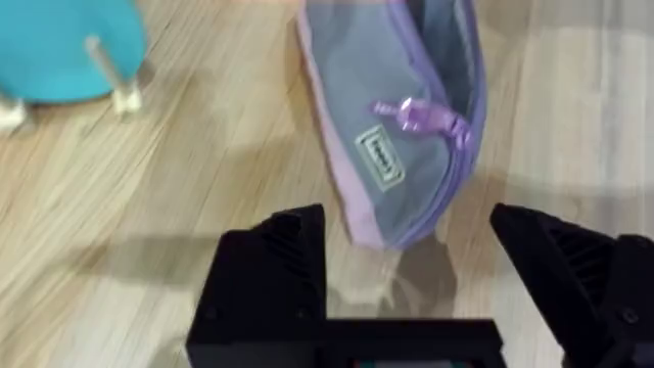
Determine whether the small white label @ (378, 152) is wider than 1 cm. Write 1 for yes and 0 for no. 1
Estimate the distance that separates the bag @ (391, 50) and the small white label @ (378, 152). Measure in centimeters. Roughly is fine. Roughly 6 cm in a straight line.
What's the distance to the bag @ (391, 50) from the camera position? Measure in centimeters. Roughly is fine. About 22 cm from the camera.
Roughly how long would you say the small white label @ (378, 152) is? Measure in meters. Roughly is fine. It measures roughly 0.04 m.
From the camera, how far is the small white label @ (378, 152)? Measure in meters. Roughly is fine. The small white label @ (378, 152) sits about 0.25 m away.
